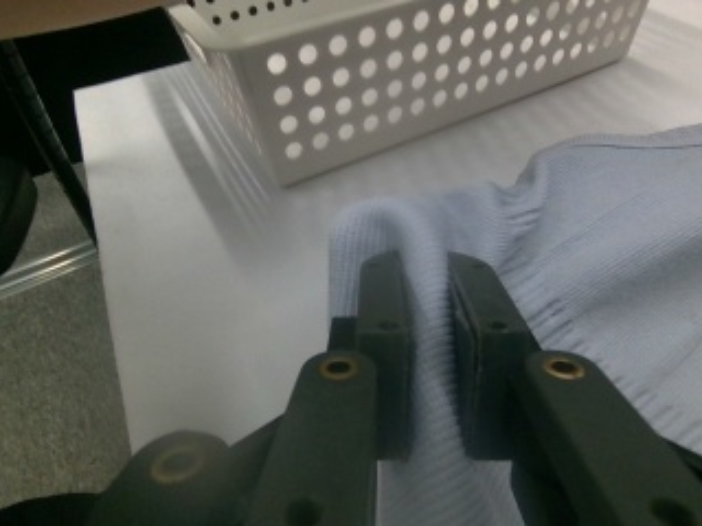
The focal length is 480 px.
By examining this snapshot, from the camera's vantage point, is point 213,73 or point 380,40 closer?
point 380,40

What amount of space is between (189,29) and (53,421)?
97.9 centimetres

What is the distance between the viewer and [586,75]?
31.6 cm

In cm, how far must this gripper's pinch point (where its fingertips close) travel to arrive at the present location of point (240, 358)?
11.1

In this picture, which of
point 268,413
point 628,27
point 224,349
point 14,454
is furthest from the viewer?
point 14,454

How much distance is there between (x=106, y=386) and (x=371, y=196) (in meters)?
0.94

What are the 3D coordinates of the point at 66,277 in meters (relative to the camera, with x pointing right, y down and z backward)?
(-0.695, 0.035, -1.208)

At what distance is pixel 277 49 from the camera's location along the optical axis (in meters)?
0.21

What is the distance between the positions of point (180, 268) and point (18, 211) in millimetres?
92

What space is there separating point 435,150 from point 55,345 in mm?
1082

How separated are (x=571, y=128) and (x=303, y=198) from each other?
165mm

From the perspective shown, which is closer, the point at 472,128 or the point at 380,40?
the point at 380,40

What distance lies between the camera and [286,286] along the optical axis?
8.68 inches

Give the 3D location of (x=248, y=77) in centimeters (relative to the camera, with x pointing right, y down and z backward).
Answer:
(-4.4, -8.1, -21.0)

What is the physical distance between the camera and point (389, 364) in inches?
3.00

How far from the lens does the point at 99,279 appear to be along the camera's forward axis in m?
1.20

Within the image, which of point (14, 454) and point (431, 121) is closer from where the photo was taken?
point (431, 121)

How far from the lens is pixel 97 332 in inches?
42.83

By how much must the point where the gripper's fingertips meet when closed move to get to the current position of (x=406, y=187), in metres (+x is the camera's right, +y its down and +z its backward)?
(0.015, -0.047, -0.145)

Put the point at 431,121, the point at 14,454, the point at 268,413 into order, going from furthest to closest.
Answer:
the point at 14,454 > the point at 431,121 > the point at 268,413

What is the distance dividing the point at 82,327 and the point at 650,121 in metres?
1.16

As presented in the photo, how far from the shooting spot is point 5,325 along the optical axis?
1.12m

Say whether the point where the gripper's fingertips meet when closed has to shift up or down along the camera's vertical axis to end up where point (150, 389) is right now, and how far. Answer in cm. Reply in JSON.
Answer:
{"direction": "down", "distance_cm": 4.4}

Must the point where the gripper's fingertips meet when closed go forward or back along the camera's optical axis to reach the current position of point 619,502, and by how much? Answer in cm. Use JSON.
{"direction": "back", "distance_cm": 6.7}

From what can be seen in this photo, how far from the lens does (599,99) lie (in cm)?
29.4

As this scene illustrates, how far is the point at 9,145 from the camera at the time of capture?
1.17 m

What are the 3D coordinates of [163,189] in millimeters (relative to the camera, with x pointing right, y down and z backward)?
(-106, -42, -278)
